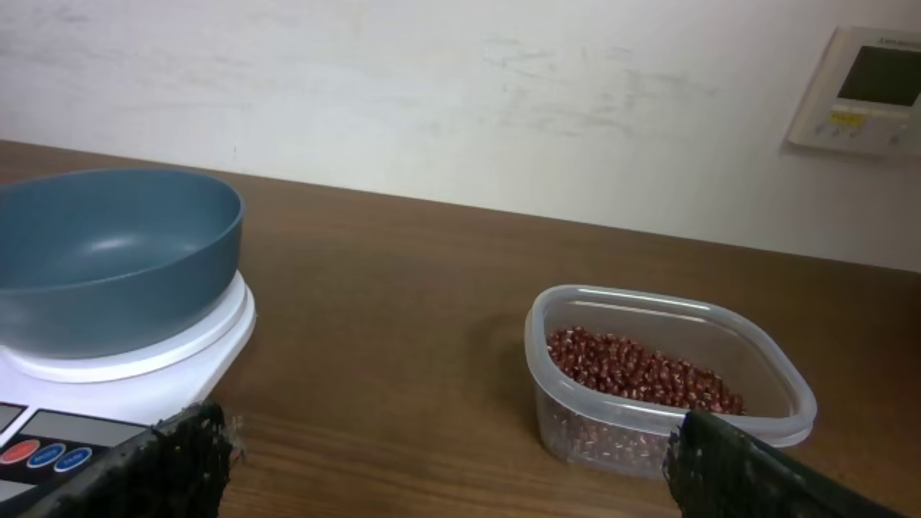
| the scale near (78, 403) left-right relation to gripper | Left. |
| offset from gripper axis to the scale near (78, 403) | 22cm to the left, 11cm down. |
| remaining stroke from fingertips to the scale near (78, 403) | 13cm. |
